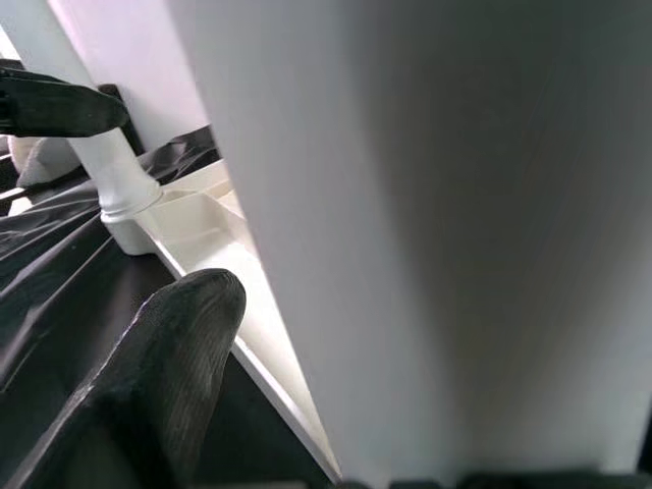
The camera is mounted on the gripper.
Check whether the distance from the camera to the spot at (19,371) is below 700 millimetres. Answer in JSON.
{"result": true}
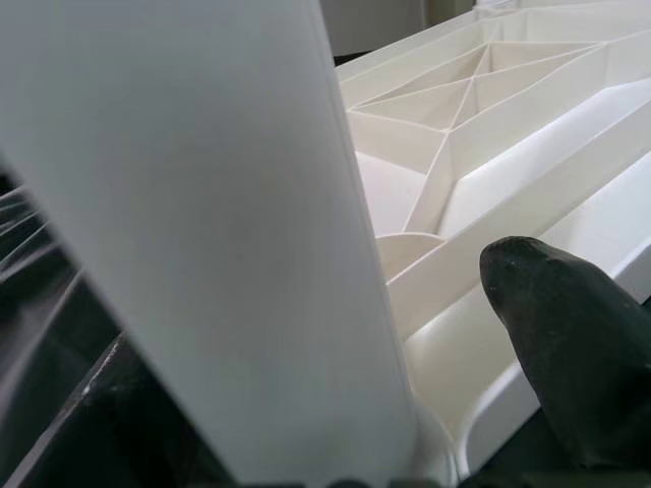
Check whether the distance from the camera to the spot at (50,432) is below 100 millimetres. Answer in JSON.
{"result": true}
